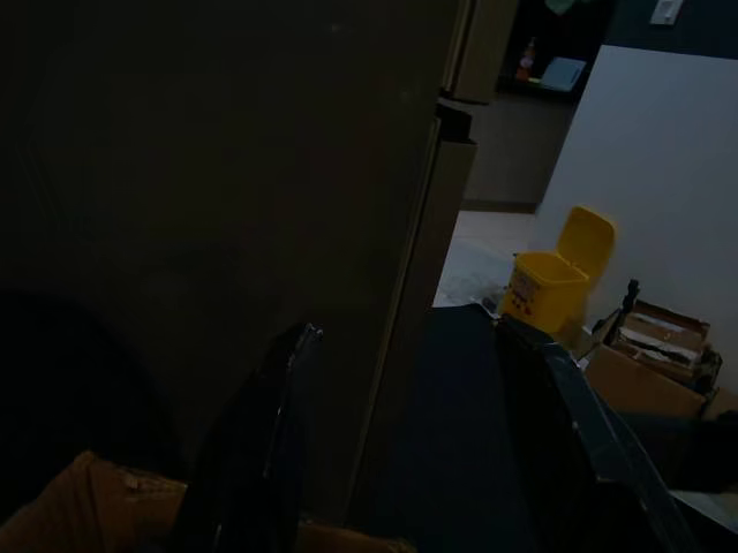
The spot at pixel 382,296 and the spot at pixel 284,292: distance in m?

approximately 0.116 m

Give me the range from the camera to the spot at pixel 690,324. (Unit: m)

approximately 1.173 m

Give the depth of the spot at pixel 382,296 relative to the camera. (Unit: m)

approximately 0.547 m

how far is it the spot at pixel 466,25 to the spot at pixel 701,398
(Unit: m)

approximately 0.999 m

Which is nearer to the camera, would you say: the spot at pixel 701,398 or the spot at pixel 299,20?

the spot at pixel 299,20

Please verify whether the lens is less than 0.3 m from the spot at pixel 284,292.

no

What's the depth to the spot at pixel 466,25 in m?

approximately 0.431 m

What depth does the camera see the spot at pixel 127,502 at in m?

approximately 0.378 m

